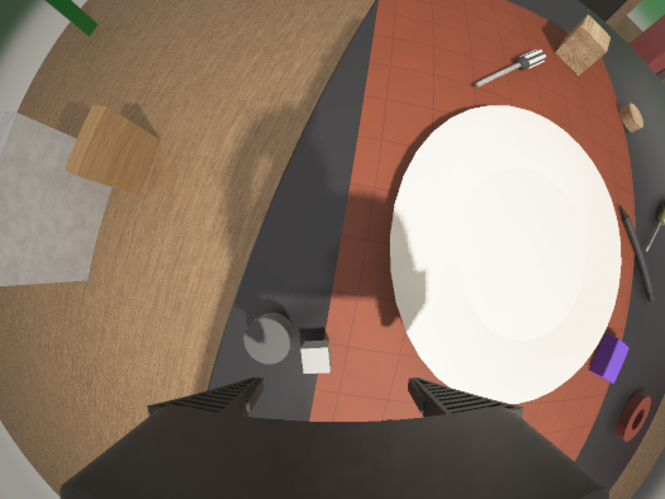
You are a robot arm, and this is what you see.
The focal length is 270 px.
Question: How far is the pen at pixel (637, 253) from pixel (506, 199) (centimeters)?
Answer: 20.9 centimeters.

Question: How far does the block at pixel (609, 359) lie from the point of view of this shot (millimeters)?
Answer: 152 millimeters.

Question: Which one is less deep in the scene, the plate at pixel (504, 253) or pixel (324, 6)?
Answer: The plate at pixel (504, 253).

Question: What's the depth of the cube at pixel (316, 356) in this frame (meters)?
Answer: 0.172 meters.

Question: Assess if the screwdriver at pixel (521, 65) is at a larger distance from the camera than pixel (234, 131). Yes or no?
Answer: No.

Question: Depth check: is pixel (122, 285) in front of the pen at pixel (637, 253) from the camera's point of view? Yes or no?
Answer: No.

